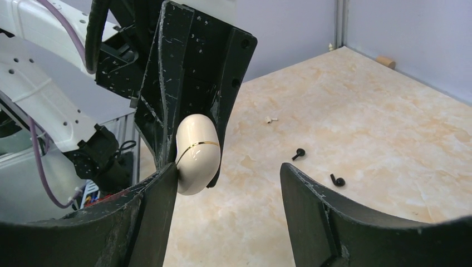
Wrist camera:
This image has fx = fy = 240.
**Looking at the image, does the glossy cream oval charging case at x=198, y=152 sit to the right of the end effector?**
No.

